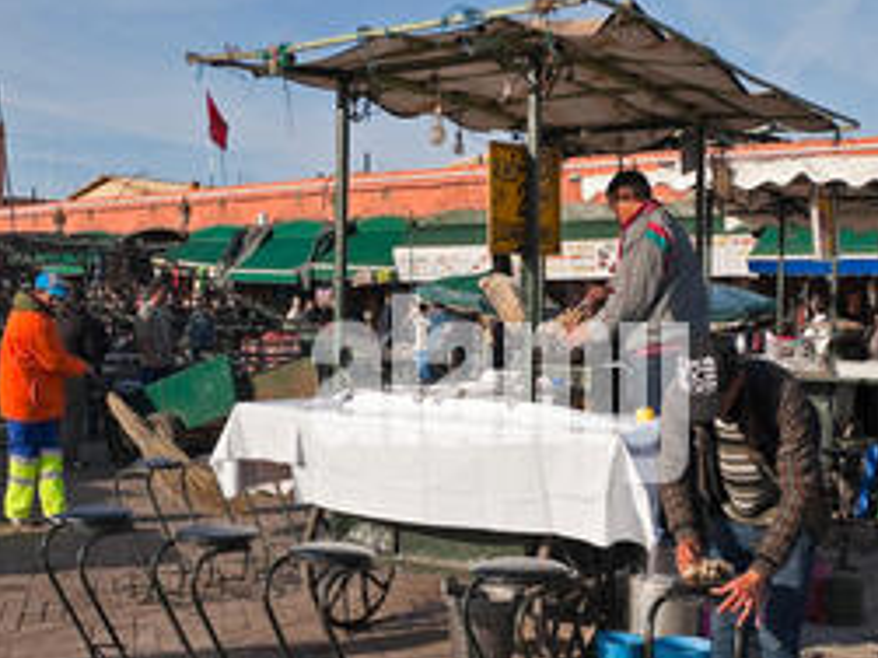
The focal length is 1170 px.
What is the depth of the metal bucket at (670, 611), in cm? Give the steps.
Edges: (627, 609), (702, 609)
Actual span ≈ 33.6 cm
Apparent span = 702 - 627 = 75 px
Distance from the camera = focal length * actual span / apparent span = 1170 * 33.6 / 75 = 524.2 cm
